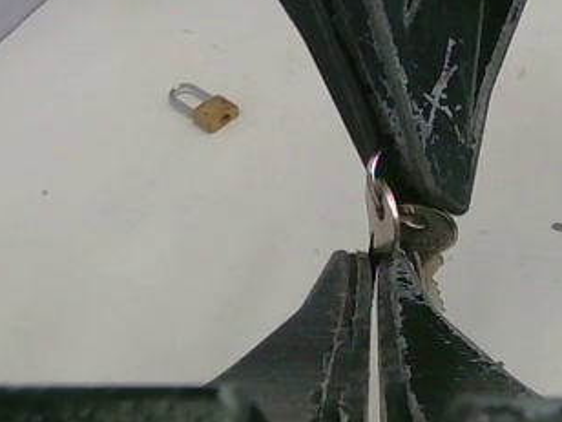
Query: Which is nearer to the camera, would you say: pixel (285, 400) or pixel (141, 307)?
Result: Pixel (285, 400)
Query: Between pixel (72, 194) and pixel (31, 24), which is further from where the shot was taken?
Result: Pixel (31, 24)
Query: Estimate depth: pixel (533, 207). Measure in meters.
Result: About 0.458 m
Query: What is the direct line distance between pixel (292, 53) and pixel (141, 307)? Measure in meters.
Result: About 0.282 m
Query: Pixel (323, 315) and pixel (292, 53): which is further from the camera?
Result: Pixel (292, 53)
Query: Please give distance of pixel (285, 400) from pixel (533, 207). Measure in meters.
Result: About 0.418 m
